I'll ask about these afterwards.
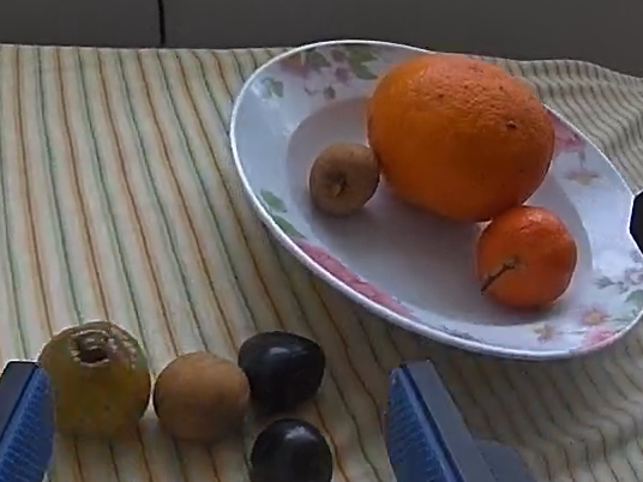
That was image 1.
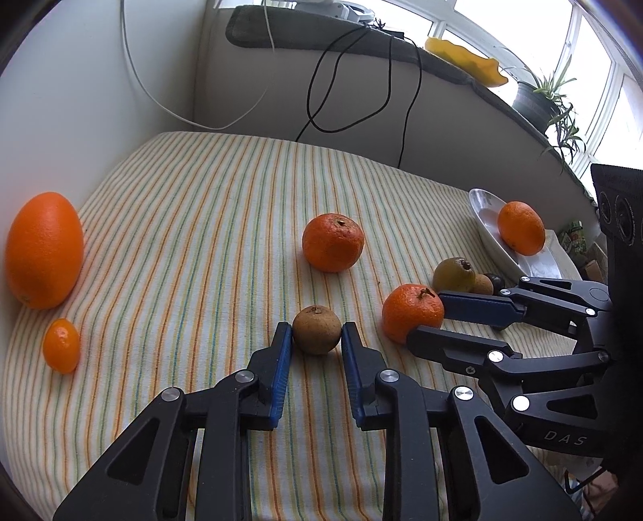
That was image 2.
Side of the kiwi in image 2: right.
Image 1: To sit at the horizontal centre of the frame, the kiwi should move right.
